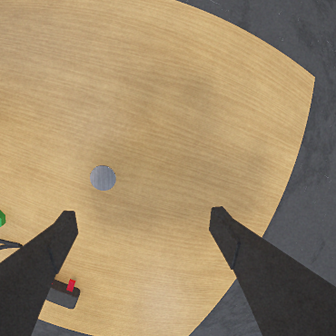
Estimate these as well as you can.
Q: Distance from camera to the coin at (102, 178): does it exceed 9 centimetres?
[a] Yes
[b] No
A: [a]
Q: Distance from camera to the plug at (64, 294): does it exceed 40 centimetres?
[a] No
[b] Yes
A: [a]
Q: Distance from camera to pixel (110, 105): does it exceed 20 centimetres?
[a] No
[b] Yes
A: [a]
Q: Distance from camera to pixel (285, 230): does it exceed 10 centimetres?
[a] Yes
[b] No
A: [a]
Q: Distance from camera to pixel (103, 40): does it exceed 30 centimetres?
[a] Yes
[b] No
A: [b]
